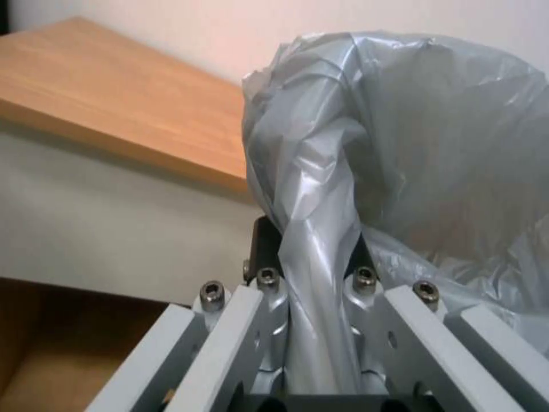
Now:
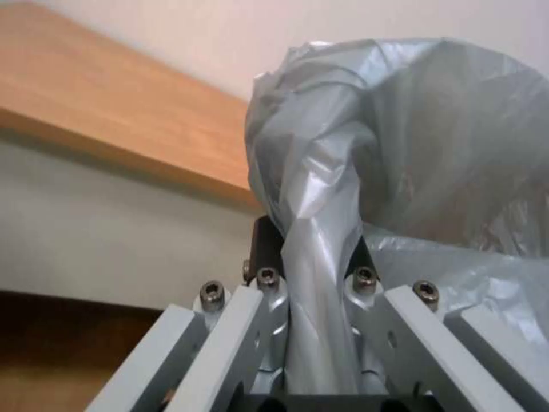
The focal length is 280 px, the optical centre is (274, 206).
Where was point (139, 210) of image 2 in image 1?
[185, 212]
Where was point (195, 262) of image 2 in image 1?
[234, 260]
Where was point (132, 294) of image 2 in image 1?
[176, 291]
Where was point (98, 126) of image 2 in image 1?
[149, 135]
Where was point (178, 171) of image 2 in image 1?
[222, 175]
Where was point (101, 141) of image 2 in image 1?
[154, 150]
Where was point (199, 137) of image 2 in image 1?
[236, 141]
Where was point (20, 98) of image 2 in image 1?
[83, 113]
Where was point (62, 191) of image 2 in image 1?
[117, 196]
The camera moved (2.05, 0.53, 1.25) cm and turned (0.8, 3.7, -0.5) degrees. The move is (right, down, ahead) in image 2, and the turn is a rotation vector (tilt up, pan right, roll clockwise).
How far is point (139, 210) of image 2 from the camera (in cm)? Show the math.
In image 1: (185, 212)
Lens distortion: small
Corrected for the turn = (185, 212) rotated by (-0.8, -3.7, 0.5) degrees = (165, 215)
Parallax in x = 165 - 139 = 26 px
Pixels from centre = 165 - 274 = -109 px
Depth = (focal length * move right - pixels from centre * move ahead) / parallax = (280 * 2.05 - (-109) * 1.25) / 26 = (574 - (-136.25)) / 26 = 710.25 / 26 = 27.3 cm
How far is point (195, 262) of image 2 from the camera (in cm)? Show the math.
In image 1: (234, 260)
Lens distortion: small, but non-square pixels can throw off triangulation
Depth by eye: about 31.8 cm
